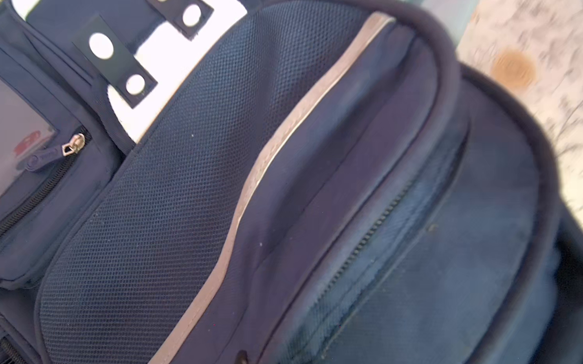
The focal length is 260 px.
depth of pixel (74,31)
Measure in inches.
about 7.5 inches
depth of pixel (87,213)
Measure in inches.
about 6.4 inches
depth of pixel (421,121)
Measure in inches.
about 3.1 inches
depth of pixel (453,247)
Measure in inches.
about 3.1 inches
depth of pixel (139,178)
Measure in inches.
about 6.3 inches
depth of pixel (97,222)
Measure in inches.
about 6.2 inches
